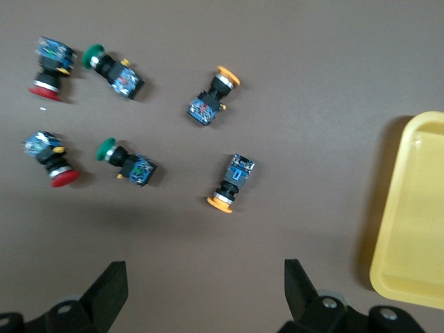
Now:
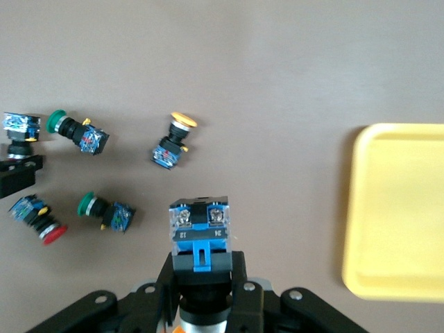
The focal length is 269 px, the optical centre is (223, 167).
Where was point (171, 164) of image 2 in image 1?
[206, 119]
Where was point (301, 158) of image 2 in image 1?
[341, 139]
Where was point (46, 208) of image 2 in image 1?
[62, 147]
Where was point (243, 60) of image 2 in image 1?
[297, 28]
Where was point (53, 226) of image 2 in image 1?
[66, 168]
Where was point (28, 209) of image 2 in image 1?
[43, 144]
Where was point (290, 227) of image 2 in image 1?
[317, 212]
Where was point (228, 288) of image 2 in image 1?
moved
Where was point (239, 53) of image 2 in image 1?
[295, 21]
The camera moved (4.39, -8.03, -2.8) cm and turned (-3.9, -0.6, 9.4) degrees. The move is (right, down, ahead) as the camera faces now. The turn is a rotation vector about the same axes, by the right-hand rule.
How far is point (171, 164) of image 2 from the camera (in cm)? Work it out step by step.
Same point in image 1: (206, 119)
Lens distortion: small
With the camera's turn undone = (206, 119) rotated by (3.9, 0.6, -9.4) degrees = (199, 103)
Shift in y = 103 − 164 = -61 px
Pixels from centre = 103 − 167 = -64 px
Depth = (focal length × move down − pixels from centre × move ahead) / shift = (269 × (-8.03) − (-64) × (-2.8)) / (-61) = (-2160.07 − 179.2) / (-61) = -2339.27 / (-61) = 38.3 cm
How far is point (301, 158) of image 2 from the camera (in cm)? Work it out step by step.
Same point in image 1: (341, 139)
Lens distortion: small
With the camera's turn undone = (341, 139) rotated by (3.9, 0.6, -9.4) degrees = (338, 101)
Shift in y = 101 − 158 = -57 px
Pixels from centre = 101 − 167 = -66 px
Depth = (focal length × move down − pixels from centre × move ahead) / shift = (269 × (-8.03) − (-66) × (-2.8)) / (-57) = (-2160.07 − 184.8) / (-57) = -2344.87 / (-57) = 41.1 cm
